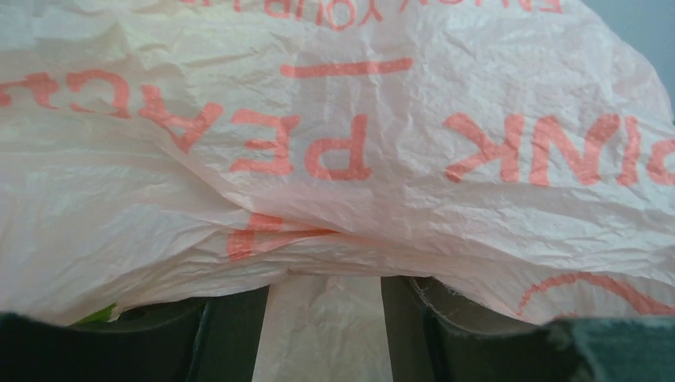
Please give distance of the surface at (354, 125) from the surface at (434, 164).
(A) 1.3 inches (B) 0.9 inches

(B) 0.9 inches

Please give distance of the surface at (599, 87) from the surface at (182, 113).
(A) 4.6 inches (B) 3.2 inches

(A) 4.6 inches

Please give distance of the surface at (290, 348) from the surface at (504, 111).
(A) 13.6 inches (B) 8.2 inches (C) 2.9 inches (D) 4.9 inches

(D) 4.9 inches

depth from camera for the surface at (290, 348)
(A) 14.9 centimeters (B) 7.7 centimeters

(A) 14.9 centimeters

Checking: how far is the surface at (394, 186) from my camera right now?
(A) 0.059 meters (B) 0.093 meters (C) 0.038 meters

(B) 0.093 meters

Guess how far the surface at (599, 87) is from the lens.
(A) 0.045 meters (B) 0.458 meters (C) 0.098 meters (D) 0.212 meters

(C) 0.098 meters

